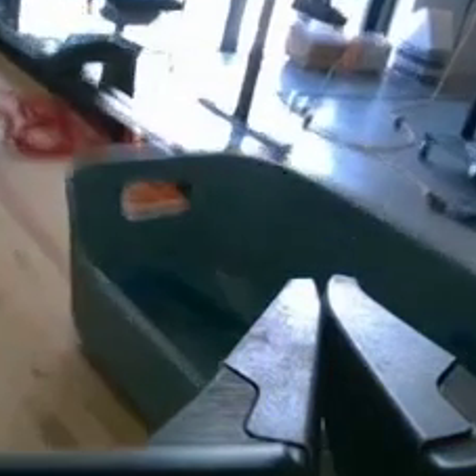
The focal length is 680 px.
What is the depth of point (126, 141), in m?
0.414
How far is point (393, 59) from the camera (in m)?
5.269
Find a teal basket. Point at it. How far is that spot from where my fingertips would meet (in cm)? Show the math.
Where the fingertips would meet: at (327, 308), depth ≈ 10.9 cm
Teal basket: at (181, 273), depth ≈ 27.2 cm
Ahead = object depth - fingertip depth = 27.2 - 10.9 = 16.3 cm
Right of the fingertips ≈ -4.3 cm
Down from the fingertips ≈ 1.4 cm
Total distance = sqrt(ahead^2 + right^2 + down^2) = sqrt(16.3^2 + (-4.3)^2 + 1.4^2) = 16.9 cm
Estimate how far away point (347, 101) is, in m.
4.330
